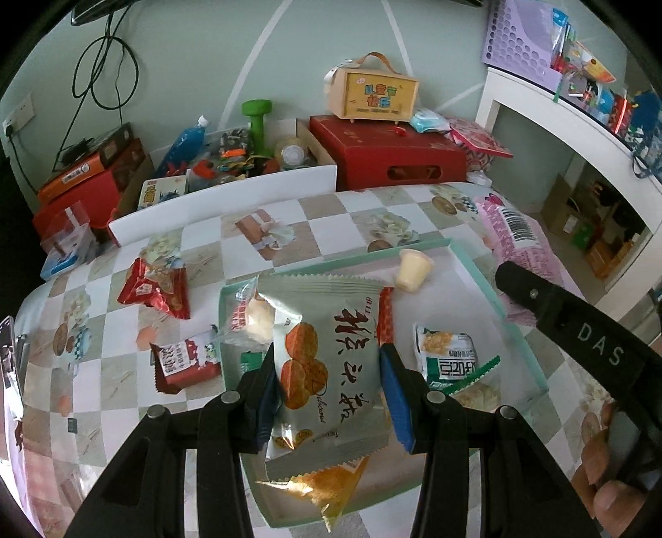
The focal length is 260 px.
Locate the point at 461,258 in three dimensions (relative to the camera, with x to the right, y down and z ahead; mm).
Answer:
(170, -34, 295)

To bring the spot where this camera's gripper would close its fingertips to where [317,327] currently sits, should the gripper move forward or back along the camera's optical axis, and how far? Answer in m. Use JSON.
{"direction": "back", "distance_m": 0.035}

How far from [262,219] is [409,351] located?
26.0 cm

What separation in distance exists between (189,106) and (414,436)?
0.709 m

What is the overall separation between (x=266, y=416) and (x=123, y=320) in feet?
0.938

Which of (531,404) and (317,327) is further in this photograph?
(531,404)

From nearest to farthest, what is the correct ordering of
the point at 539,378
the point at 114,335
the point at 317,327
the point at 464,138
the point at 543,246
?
the point at 317,327, the point at 543,246, the point at 539,378, the point at 114,335, the point at 464,138

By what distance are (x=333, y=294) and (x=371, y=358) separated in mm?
33

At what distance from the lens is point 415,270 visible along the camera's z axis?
0.267 metres

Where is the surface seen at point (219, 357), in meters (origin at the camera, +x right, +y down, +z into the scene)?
(-0.099, 0.065, 0.207)

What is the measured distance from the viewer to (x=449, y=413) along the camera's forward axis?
68 millimetres

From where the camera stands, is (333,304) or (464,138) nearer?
(333,304)

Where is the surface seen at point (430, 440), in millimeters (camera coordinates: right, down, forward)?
(31, 48, 64)

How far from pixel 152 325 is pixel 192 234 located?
0.144m

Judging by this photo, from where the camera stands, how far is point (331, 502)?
0.127 meters

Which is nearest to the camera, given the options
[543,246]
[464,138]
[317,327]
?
[317,327]

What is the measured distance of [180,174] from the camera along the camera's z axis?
18.02 inches

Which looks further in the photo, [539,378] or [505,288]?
[539,378]

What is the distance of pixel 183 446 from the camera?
6.2 centimetres

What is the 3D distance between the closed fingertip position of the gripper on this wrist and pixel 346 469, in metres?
0.086

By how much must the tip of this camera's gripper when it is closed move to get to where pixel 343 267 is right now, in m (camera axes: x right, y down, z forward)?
(0.015, -0.054, 0.152)

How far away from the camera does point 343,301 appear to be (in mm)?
108

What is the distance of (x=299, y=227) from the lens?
0.340m

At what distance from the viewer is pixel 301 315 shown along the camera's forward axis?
0.307 feet

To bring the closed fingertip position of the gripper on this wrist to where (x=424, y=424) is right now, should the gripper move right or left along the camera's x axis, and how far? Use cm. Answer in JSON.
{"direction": "right", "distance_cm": 3.1}

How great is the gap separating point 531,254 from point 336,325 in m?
0.124

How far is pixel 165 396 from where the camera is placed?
7.77 inches
